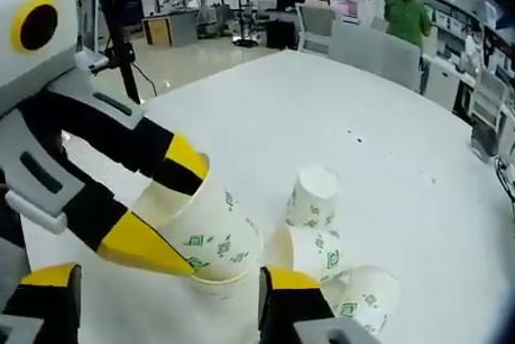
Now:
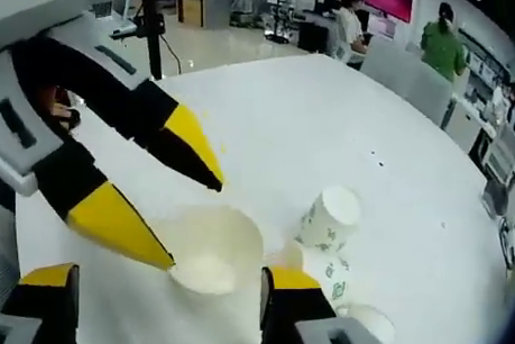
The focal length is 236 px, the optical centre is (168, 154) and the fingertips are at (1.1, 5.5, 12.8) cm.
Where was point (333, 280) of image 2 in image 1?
[326, 250]
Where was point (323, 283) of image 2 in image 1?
[317, 265]
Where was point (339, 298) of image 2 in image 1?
[335, 266]
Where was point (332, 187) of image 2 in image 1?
[308, 167]
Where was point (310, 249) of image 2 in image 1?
[298, 228]
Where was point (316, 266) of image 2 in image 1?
[306, 242]
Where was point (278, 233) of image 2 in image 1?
[269, 221]
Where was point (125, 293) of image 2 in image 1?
[137, 292]
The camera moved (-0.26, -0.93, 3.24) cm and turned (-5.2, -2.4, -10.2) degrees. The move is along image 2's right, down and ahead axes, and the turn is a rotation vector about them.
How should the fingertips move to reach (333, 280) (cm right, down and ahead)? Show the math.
Match in image 1: (326, 250)
Lens distortion: too large to triangulate
Depth by eye ~ 14.5 cm
Right of the camera ~ 14.3 cm
Down from the camera ~ 10.9 cm
Offset = (right, down, depth) - fingertips = (14.3, 10.9, 14.5) - (1.1, 5.5, 12.8) = (13.2, 5.4, 1.7) cm
Would closing now pinch that exact spot? no
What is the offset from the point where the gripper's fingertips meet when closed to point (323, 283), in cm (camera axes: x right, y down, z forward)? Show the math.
Match in image 1: (317, 265)
Lens distortion: too large to triangulate
Depth by eye ~ 14.5 cm
Right of the camera ~ 13.1 cm
Down from the camera ~ 11.0 cm
Offset = (right, down, depth) - fingertips = (13.1, 11.0, 14.5) - (1.1, 5.5, 12.8) = (12.0, 5.5, 1.7) cm
Would closing now pinch that exact spot? no
